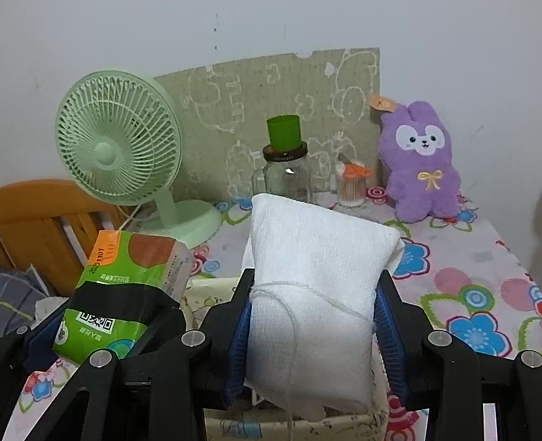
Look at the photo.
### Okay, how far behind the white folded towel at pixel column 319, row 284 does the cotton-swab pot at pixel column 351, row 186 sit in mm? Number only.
436

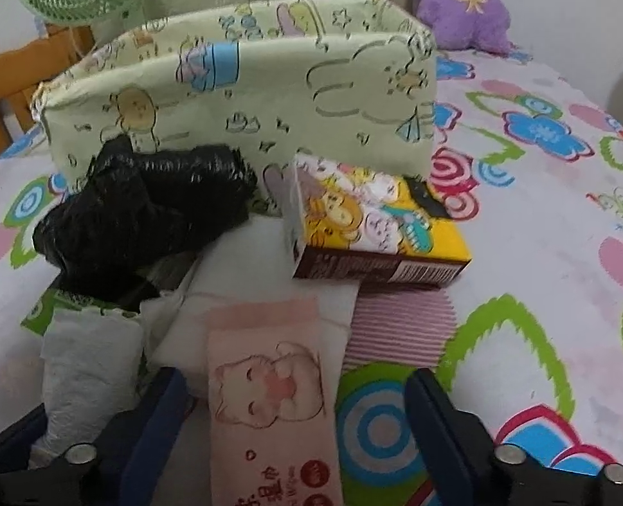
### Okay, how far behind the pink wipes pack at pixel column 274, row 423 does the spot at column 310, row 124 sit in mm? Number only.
57

